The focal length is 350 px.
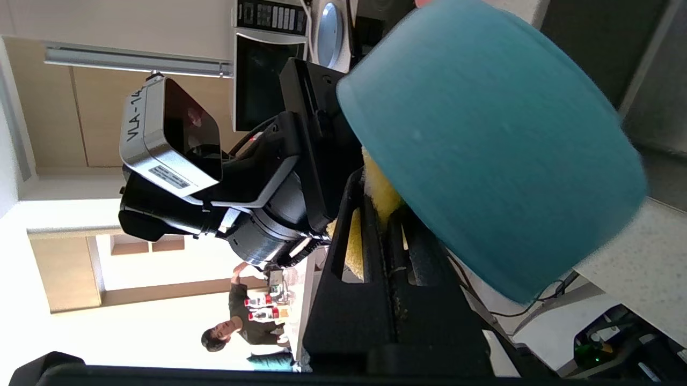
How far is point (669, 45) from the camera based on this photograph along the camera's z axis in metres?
0.45

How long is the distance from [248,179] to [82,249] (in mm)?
4188

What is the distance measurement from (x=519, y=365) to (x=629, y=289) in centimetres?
26.4

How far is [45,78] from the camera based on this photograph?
2.83m

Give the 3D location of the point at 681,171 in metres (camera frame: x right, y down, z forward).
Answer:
(0.412, -0.024, 0.414)

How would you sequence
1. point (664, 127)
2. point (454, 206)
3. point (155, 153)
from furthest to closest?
1. point (664, 127)
2. point (155, 153)
3. point (454, 206)

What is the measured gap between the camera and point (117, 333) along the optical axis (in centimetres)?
374.1

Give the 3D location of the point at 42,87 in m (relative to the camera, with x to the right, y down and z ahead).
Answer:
(-2.527, -0.871, 2.867)

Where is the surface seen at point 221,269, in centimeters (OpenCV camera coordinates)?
(-166.8, 107.1, 468.5)

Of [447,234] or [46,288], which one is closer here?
[447,234]

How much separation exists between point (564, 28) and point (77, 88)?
3701 mm

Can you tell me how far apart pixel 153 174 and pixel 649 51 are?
1.947ft

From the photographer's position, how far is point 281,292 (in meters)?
2.05

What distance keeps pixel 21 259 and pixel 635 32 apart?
13.911 ft

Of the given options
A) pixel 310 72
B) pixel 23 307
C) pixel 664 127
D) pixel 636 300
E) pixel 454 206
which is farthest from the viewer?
pixel 23 307

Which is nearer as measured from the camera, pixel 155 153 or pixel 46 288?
pixel 155 153

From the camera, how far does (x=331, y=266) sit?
0.312 ft

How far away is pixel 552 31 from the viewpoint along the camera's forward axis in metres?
0.41

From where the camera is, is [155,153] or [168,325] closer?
[155,153]

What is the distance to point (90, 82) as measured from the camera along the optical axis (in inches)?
117.88

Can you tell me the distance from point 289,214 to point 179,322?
14.916 feet

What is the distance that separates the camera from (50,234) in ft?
10.12

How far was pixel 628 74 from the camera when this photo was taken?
456mm
